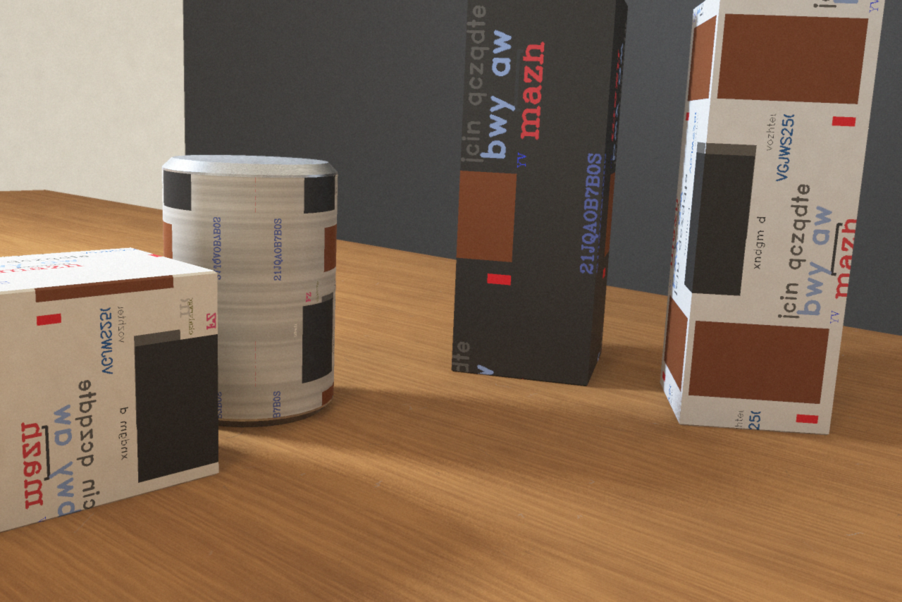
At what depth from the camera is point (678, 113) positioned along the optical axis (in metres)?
0.973

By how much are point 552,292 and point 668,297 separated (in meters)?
0.060

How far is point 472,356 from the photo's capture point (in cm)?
48.1

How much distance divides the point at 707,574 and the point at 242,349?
20.1 centimetres

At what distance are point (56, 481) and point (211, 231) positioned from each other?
117 mm

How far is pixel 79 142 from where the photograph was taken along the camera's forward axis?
4130 millimetres

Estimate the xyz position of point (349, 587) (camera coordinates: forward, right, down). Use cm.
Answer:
(26.0, -2.9, 8.1)

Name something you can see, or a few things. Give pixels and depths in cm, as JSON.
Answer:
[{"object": "can", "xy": [261, 275], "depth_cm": 37.2}]

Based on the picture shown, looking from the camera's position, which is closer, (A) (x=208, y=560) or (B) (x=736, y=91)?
(A) (x=208, y=560)

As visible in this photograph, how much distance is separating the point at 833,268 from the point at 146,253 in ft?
0.932

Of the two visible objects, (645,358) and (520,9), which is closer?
(520,9)

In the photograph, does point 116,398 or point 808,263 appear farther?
point 808,263

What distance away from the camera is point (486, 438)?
1.271ft

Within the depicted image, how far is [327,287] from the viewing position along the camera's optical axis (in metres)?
0.397

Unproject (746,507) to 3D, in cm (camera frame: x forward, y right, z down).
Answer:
(32.7, 10.5, 7.4)

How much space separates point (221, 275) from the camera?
37.1cm

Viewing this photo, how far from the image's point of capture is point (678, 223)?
1.481 feet

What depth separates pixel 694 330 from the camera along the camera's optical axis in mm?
406
